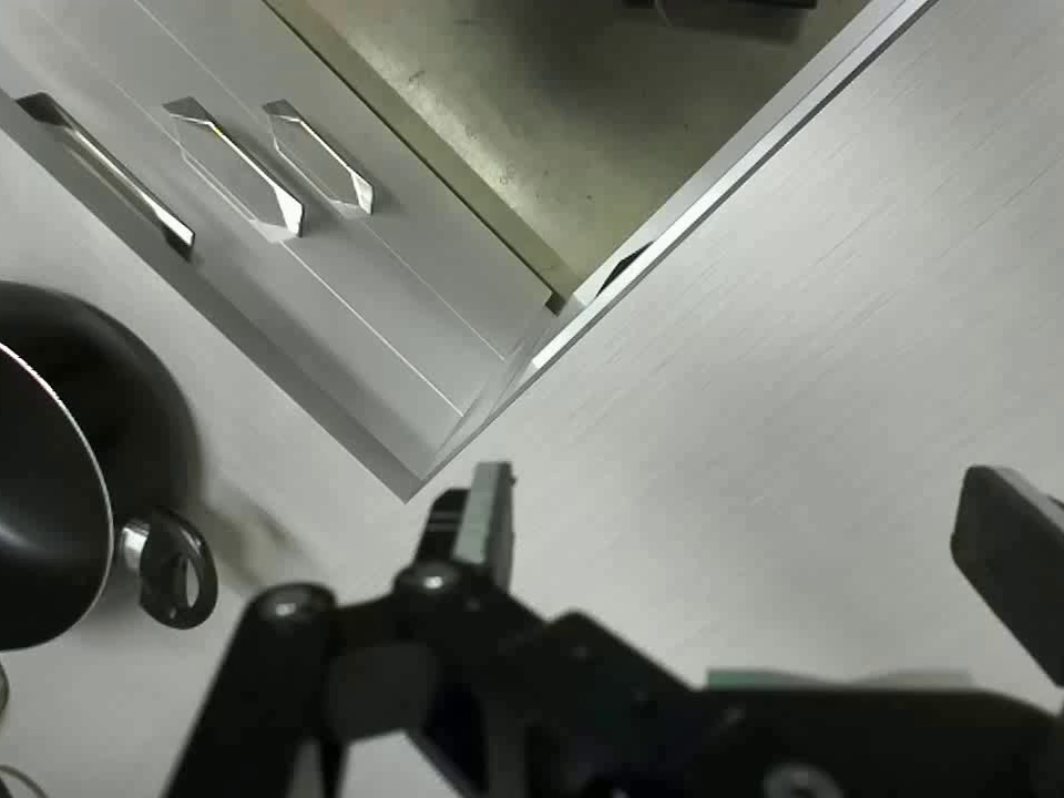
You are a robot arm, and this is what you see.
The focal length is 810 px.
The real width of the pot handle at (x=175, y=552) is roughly 5.1 cm.
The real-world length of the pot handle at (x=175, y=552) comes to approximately 7.6 cm.
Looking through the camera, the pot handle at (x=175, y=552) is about 52.8 cm away.
